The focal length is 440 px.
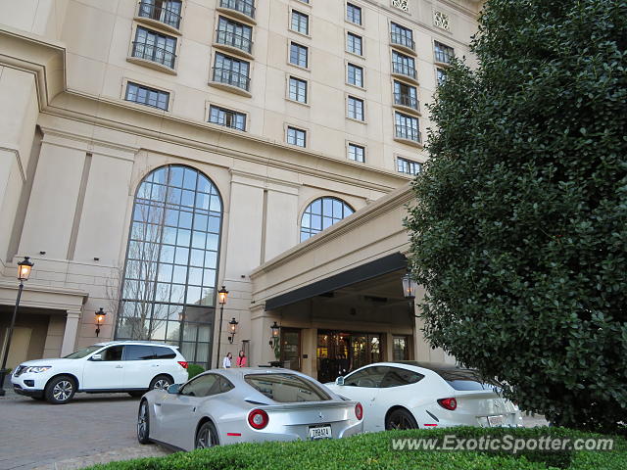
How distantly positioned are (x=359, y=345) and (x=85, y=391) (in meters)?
15.1

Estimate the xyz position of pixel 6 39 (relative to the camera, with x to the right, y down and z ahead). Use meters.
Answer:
(-12.96, -8.25, 18.39)

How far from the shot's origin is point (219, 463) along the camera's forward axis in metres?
3.54

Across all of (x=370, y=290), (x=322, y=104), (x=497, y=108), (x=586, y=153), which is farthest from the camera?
(x=322, y=104)

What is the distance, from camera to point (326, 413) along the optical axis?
5.45 m

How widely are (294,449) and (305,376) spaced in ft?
9.72

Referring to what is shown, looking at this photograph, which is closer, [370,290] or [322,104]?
[370,290]

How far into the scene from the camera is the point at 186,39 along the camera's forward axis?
25812mm

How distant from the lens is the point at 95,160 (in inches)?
868

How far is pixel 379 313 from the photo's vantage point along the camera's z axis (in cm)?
2472

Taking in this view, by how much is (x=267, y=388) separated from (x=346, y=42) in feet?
99.6

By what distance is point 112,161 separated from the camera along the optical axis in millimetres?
22391

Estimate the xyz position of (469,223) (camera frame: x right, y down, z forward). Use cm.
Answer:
(183, -13, 509)

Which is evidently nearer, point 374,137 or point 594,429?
point 594,429

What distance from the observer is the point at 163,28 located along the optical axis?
2506cm

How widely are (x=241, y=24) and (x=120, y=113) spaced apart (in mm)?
10217

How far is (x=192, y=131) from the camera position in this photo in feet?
80.2

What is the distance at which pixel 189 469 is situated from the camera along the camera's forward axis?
3.49 metres

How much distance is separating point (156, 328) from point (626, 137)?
21465 millimetres

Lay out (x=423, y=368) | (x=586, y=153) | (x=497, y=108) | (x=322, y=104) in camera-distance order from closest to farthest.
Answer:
(x=586, y=153) → (x=497, y=108) → (x=423, y=368) → (x=322, y=104)

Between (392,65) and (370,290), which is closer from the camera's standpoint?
(370,290)

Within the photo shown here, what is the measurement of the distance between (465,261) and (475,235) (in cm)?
33

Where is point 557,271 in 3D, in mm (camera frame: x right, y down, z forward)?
(2183, 328, 3893)
